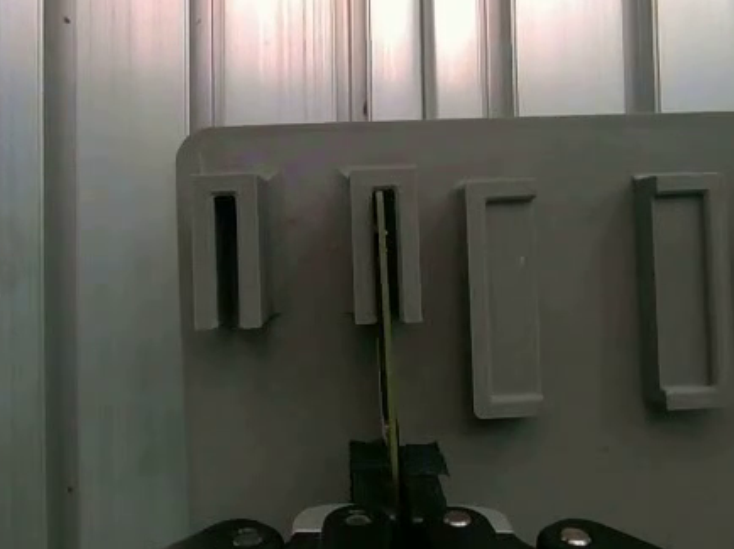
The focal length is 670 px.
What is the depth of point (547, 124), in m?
0.177
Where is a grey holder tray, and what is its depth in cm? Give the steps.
Position in the image: (643, 345)
Edge pixels: (535, 119), (535, 531)
Size in the image = 531 - 119 = 412 px
Physical size: about 10.8 cm
Depth = focal length * physical size / size in the image = 670 * 10.8 / 412 = 17.6 cm
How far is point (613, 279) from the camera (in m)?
0.175
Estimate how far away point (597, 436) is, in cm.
17.5
